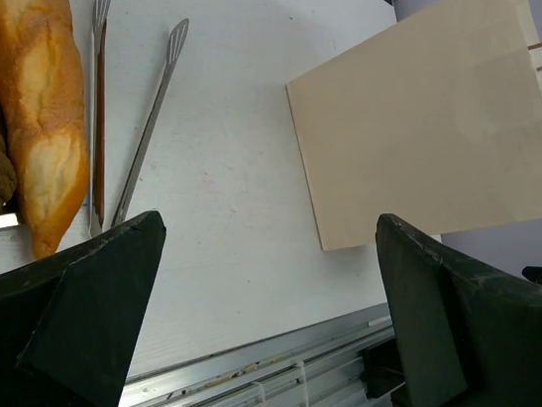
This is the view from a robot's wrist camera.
With 12 o'clock as straight ahead, which is closer to the direction of the baguette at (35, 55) for a viewer at the camera looking where it looks: 9 o'clock or 3 o'clock? 9 o'clock
Assuming x increases rightward, does the baguette have a smaller x-coordinate than the image's centre pixel? yes
